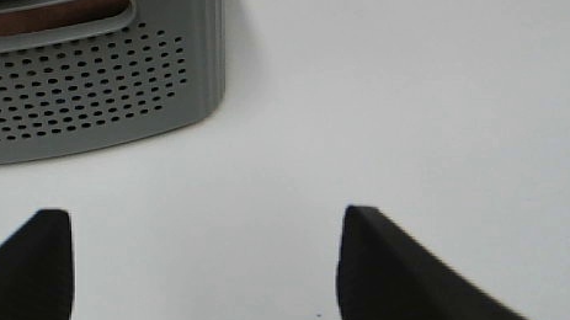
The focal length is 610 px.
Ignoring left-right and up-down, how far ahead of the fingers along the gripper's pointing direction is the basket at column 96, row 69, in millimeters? Along where the gripper points, the separation between its tips and the basket at column 96, row 69 is 264 mm.
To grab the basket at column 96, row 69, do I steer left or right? For alignment with the basket at column 96, row 69, the direction of travel is left.
